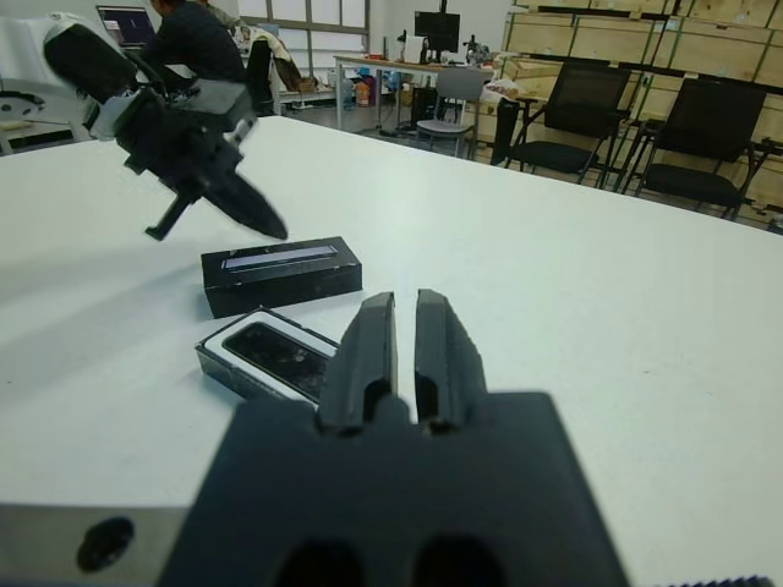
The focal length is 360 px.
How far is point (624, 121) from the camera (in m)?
2.319
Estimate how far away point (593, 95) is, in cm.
229.7
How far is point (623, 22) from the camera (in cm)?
231.1
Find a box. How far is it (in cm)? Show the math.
Position in the image: (286, 274)
Edge pixels: (205, 286), (360, 266)
Size in the image = √((360 − 205)² + (286 − 266)²) = 156 px
Real size ≈ 11.1 cm
Distance from the camera = focal length × real size ÷ size in the image = 360 × 11.1 ÷ 156 = 25.6 cm
